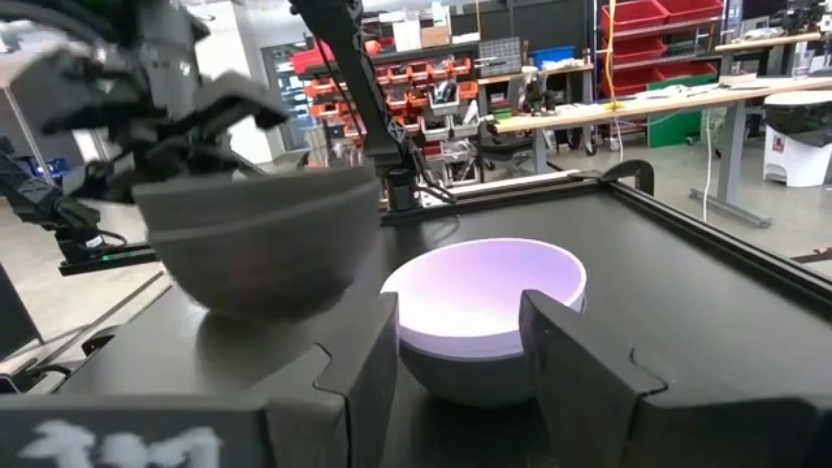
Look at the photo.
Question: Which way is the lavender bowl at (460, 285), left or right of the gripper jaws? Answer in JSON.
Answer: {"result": "right"}

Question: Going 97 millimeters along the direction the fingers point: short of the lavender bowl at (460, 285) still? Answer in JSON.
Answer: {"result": true}

